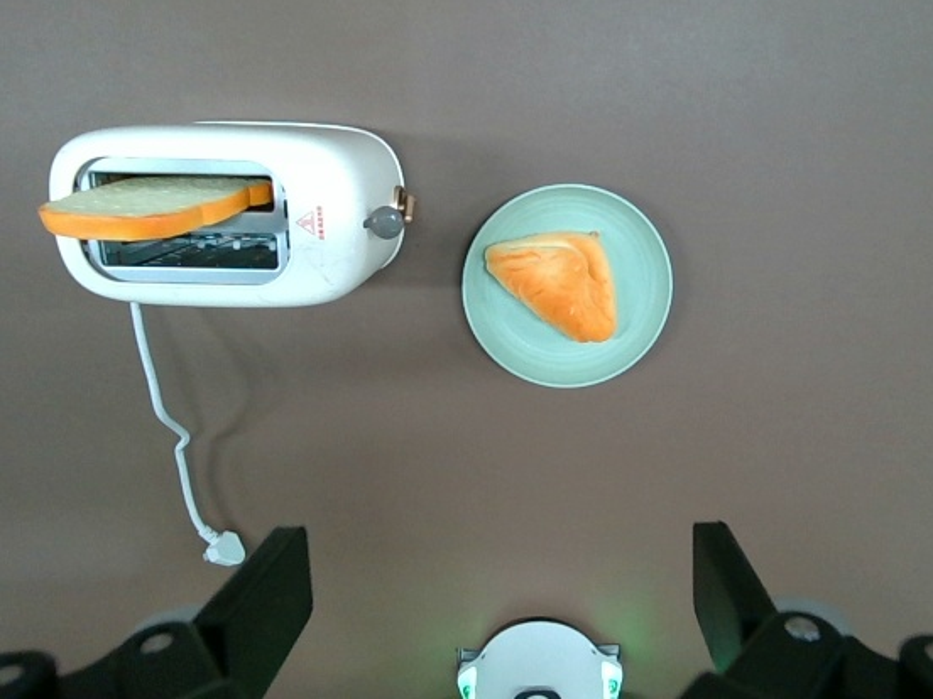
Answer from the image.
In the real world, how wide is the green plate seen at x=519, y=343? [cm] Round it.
20
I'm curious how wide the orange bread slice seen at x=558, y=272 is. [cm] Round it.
9
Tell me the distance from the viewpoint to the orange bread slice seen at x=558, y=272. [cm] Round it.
59
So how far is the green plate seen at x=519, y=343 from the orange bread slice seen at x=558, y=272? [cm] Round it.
9
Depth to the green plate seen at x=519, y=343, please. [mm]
645
